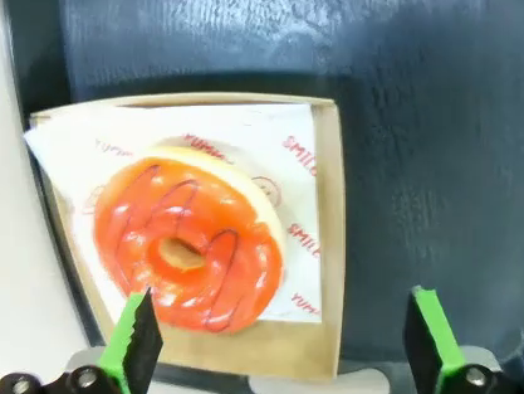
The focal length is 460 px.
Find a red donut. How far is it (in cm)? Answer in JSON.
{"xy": [235, 229], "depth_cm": 18.6}
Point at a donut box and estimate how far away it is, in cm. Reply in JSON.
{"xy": [333, 243], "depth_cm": 18.6}
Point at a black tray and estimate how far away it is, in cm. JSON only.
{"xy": [473, 53], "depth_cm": 17.2}
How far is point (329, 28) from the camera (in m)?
0.179
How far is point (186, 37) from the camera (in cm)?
19.0
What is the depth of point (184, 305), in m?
0.206
